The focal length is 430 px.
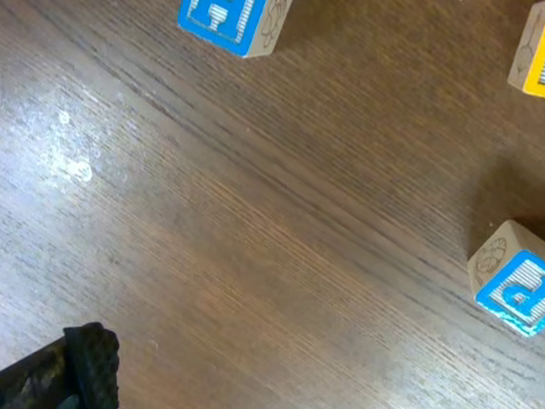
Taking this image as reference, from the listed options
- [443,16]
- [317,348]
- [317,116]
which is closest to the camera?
[443,16]

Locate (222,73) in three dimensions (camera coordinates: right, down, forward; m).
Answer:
(-0.023, -0.060, 0.202)

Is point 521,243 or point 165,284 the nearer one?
point 521,243

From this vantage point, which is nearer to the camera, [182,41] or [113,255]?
[182,41]

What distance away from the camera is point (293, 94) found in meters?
0.194

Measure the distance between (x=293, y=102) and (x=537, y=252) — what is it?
12.1cm

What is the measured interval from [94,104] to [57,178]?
2.08 inches

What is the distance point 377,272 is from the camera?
0.693 feet

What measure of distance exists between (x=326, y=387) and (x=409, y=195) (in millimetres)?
126

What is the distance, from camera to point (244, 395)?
0.885 feet

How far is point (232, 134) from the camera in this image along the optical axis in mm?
210

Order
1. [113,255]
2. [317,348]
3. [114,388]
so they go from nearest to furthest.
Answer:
[114,388] < [317,348] < [113,255]

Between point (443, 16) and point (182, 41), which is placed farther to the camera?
point (182, 41)

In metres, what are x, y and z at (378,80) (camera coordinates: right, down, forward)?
(0.046, -0.053, 0.179)

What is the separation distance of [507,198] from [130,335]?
0.231 metres

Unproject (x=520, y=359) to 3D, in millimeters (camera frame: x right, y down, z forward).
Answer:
(124, 78, 202)

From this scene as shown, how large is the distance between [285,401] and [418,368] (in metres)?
0.084

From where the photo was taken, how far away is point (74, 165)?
247mm

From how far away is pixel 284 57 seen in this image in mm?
190

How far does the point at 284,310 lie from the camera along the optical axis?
23.7cm

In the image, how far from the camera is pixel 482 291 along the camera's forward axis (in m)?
0.166

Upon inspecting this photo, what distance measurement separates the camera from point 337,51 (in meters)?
0.181

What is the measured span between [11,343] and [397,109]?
30.2 cm
